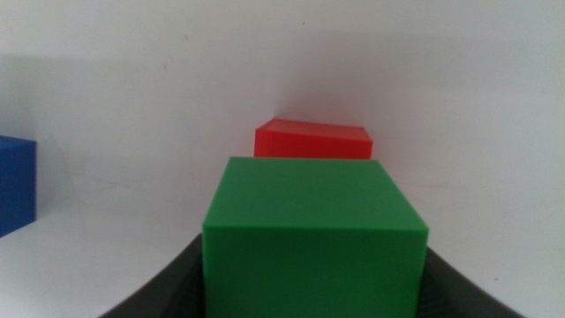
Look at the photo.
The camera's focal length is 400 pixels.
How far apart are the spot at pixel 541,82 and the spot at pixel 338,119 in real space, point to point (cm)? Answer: 10 cm
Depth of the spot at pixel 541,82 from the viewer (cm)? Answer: 20 cm
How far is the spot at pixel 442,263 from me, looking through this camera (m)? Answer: 0.10 m
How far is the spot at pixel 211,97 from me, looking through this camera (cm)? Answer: 21 cm
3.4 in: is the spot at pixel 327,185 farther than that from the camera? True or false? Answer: true
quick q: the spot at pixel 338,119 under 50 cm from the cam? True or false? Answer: true
